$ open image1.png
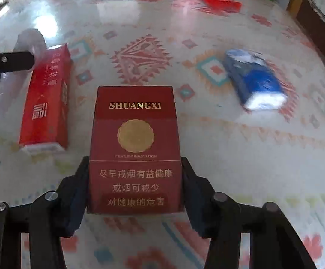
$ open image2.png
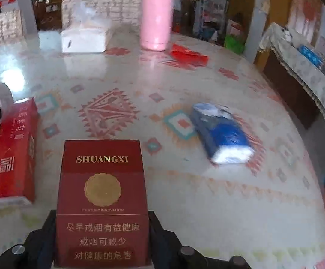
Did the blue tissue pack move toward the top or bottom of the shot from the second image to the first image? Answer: Top.
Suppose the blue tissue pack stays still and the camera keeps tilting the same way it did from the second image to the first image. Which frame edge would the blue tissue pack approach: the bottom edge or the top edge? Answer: The top edge.
